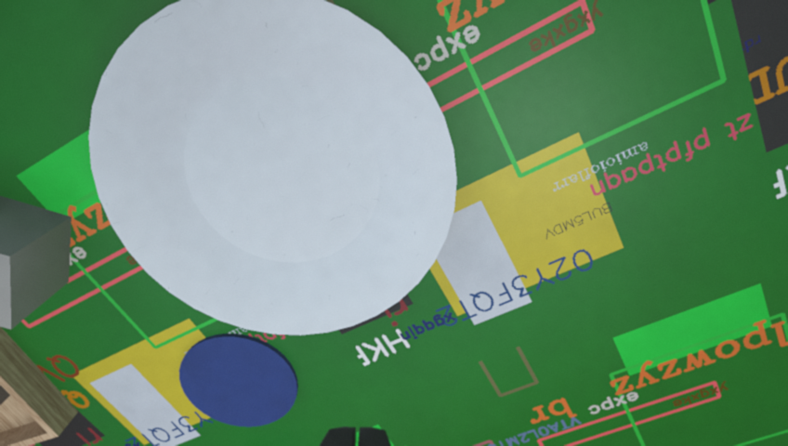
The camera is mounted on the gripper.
Q1. Which of the two, the plate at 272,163 or the coaster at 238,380, is closer to the fingers of the gripper?
A1. plate

Q2. For a straight-on approach to point 605,138, what lateral and vertical repositioning does the gripper need first, in inches? No need to be exact.
A2. right by 5, then up by 1

Q3. Which of point 268,381 and point 563,236 has the smaller distance to the fingertips?
A3. point 563,236

Q4. What is the projected distance from the fingertips to point 605,138 along the approach direction, in inches? No need to be exact. Leave out the unit.
A4. 8

